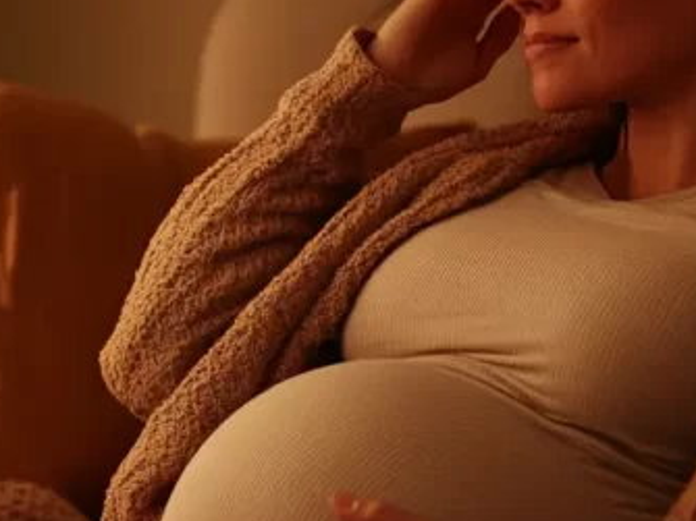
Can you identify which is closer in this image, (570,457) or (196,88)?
(570,457)

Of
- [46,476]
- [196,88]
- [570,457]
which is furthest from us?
[196,88]

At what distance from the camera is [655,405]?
161 cm

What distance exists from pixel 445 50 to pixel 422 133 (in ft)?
0.47

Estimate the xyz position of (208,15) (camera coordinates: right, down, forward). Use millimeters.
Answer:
(-166, -293, 3046)

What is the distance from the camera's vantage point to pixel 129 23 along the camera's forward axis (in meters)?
3.17

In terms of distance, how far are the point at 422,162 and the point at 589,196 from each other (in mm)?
127

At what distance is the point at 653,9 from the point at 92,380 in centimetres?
58

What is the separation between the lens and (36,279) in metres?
2.04

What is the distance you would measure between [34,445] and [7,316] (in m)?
0.11

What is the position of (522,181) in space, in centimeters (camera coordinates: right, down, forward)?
(12, -6, 184)

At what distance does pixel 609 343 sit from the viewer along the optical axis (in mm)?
1616

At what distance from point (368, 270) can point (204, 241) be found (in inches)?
4.9

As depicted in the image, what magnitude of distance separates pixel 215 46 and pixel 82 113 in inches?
10.7

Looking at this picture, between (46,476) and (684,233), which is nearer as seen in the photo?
(684,233)

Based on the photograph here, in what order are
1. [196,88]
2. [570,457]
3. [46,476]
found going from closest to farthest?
[570,457] → [46,476] → [196,88]

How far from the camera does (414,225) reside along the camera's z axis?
5.91 ft

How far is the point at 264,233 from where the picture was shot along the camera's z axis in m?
1.84

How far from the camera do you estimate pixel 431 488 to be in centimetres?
158

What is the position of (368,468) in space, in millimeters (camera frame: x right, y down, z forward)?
(13, 129, 1595)

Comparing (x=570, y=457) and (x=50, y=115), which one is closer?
(x=570, y=457)

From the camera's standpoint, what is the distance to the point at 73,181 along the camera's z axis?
6.74 feet

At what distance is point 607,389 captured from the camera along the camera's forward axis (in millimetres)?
1611
